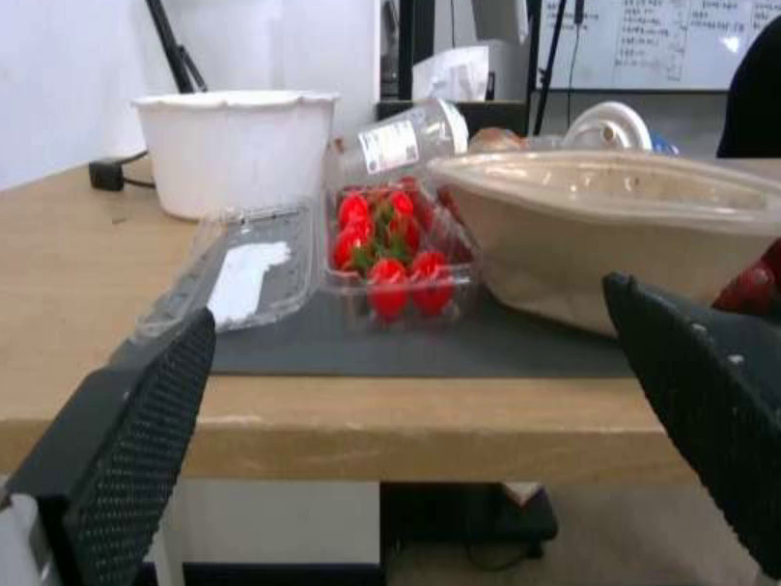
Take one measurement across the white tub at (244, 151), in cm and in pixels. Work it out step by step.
Actual size ≈ 17.0 cm
Edge pixels: (152, 158), (324, 146)
Size in the image = √((324 - 152)² + (158 - 146)²) = 172 px
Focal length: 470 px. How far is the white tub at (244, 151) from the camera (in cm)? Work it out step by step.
Depth = focal length × actual size / size in the image = 470 × 17.0 / 172 = 46.5 cm
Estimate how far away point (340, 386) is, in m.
0.22
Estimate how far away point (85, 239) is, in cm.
41.7
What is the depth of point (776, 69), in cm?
156.8
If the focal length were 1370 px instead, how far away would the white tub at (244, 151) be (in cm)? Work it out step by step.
Depth = focal length × actual size / size in the image = 1370 × 17.0 / 172 = 135.4 cm
